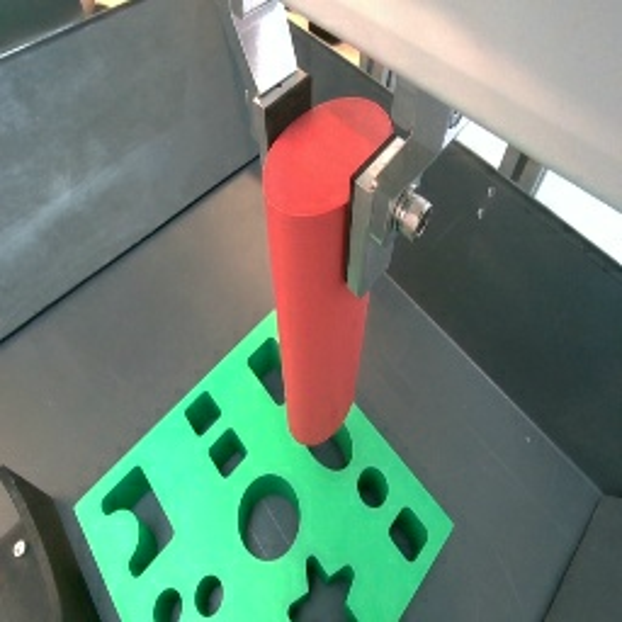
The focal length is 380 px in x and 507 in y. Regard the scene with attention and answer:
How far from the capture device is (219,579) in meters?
0.302

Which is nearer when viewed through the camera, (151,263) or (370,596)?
(370,596)

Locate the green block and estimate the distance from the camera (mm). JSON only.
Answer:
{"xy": [244, 523], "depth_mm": 350}

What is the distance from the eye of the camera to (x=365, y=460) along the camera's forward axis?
345mm

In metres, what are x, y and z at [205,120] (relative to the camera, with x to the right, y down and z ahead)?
(-0.161, -0.234, 0.617)

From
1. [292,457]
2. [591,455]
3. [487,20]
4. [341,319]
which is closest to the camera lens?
[487,20]

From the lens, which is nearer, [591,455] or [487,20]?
[487,20]

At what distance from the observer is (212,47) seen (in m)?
0.627

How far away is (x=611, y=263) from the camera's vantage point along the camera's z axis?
1.038ft

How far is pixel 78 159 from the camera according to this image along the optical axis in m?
0.581

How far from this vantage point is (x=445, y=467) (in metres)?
0.394

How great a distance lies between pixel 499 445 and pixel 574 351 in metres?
0.104

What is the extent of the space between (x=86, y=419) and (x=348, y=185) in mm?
402

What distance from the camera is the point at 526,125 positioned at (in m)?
0.068

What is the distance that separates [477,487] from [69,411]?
43.9cm

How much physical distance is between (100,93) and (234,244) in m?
0.321

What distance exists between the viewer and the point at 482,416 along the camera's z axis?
16.47 inches

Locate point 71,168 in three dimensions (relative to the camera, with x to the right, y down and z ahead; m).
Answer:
(-0.355, -0.163, 0.574)
